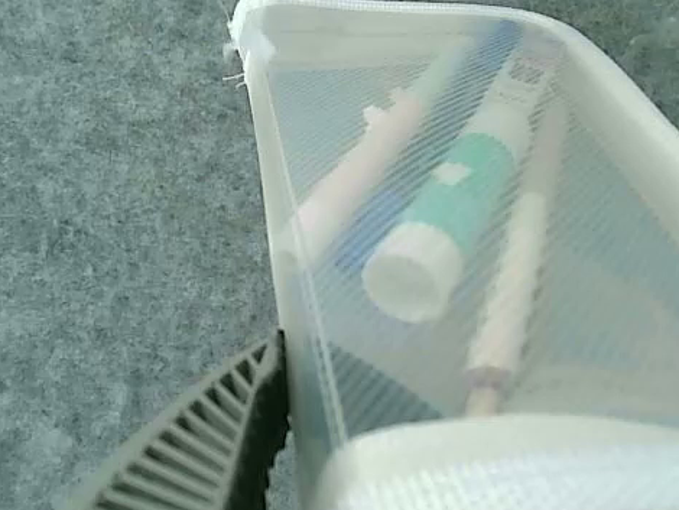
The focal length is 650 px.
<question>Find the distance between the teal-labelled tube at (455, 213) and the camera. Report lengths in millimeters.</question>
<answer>187 mm</answer>
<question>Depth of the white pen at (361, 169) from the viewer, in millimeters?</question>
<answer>193 mm</answer>
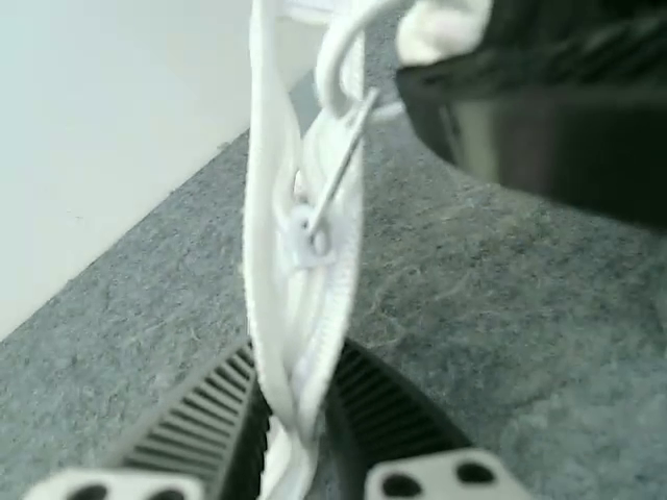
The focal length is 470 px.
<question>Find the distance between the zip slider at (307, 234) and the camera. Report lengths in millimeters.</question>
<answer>107 mm</answer>
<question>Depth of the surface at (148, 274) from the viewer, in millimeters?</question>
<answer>356 mm</answer>
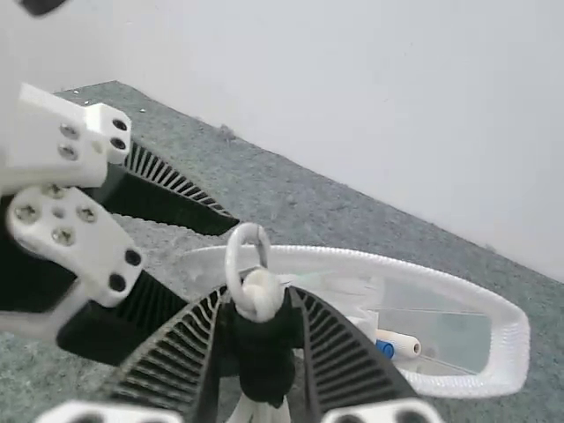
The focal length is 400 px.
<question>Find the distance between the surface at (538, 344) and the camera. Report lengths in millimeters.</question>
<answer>346 mm</answer>
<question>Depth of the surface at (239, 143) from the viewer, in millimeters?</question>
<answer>581 mm</answer>
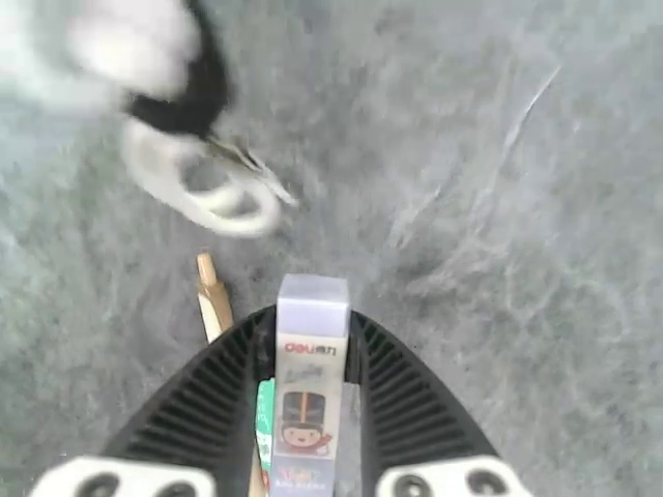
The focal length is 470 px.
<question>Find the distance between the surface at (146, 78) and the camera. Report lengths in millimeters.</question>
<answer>183 mm</answer>
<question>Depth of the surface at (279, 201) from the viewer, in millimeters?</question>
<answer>188 mm</answer>
